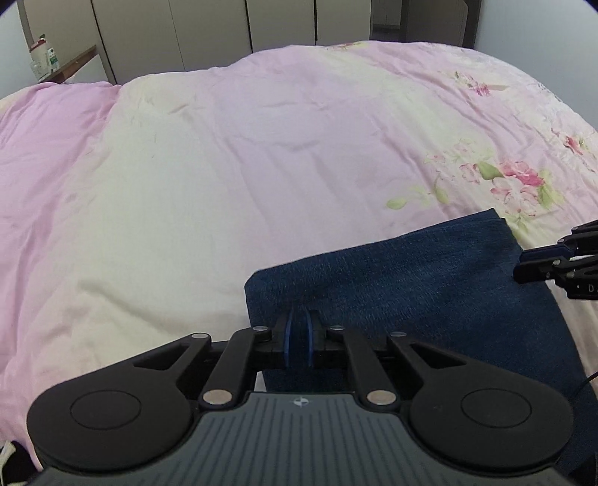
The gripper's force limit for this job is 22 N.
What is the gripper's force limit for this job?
The gripper's force limit is 22 N.

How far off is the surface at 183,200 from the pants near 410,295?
The distance is about 25.2 cm.

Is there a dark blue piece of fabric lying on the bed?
Yes, there is.

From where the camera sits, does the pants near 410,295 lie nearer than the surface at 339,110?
Yes

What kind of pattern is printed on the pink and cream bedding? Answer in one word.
Floral

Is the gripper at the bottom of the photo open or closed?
Nearly closed, with a small gap.

